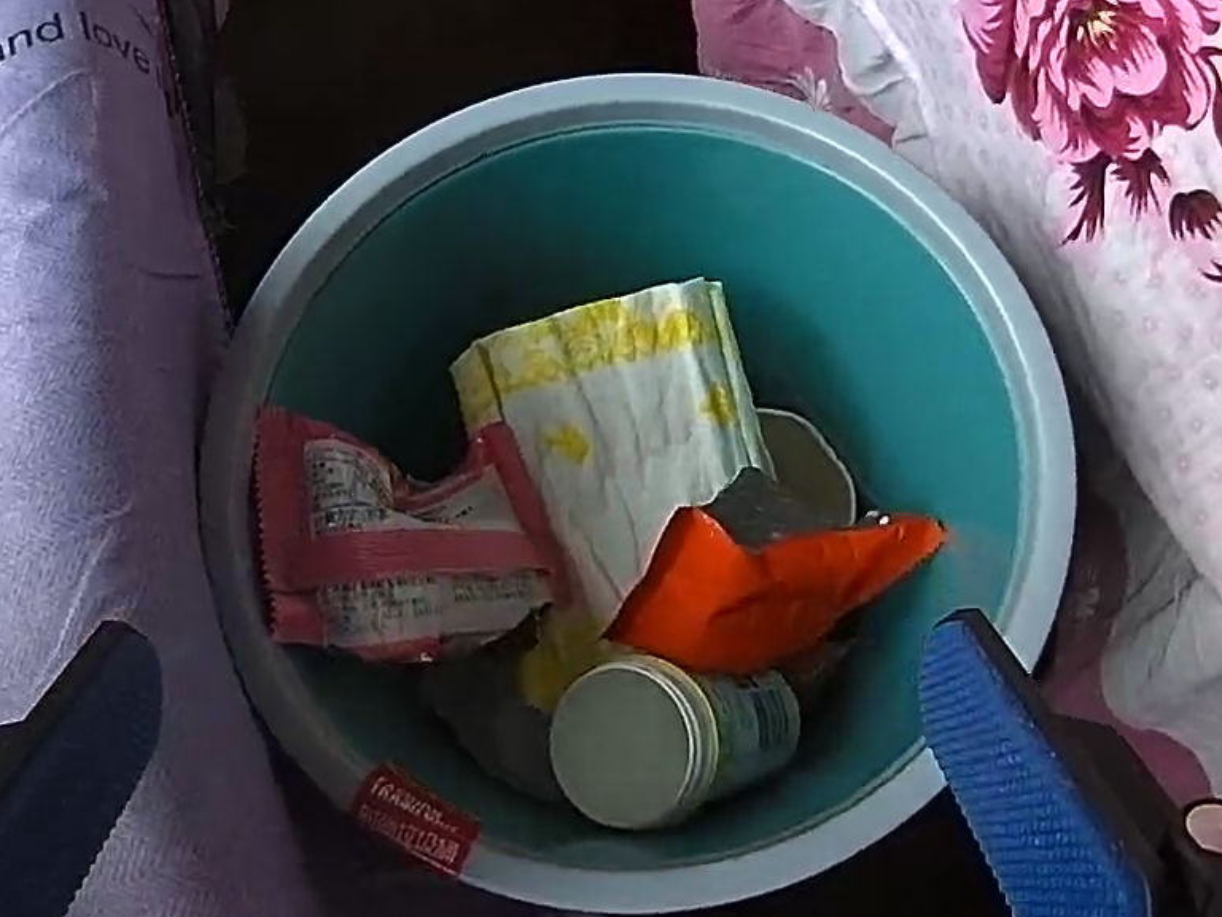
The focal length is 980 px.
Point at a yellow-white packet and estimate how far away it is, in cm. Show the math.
Position in the image: (622, 401)
Edges: (533, 486), (755, 414)
Span in the image = √((755 − 533)² + (486 − 414)²) = 233 px
Actual span ≈ 8.0 cm
Distance from the camera = focal length × actual span / span in the image = 980 × 8.0 / 233 = 33.6 cm
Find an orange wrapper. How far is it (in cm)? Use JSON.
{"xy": [766, 586], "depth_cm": 27.9}
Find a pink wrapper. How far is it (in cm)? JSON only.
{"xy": [384, 546], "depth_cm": 26.0}
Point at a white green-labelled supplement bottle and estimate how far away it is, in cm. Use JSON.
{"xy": [678, 741], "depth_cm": 27.0}
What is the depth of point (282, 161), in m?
0.93
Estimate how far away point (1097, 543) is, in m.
0.40
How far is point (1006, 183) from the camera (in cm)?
32.5
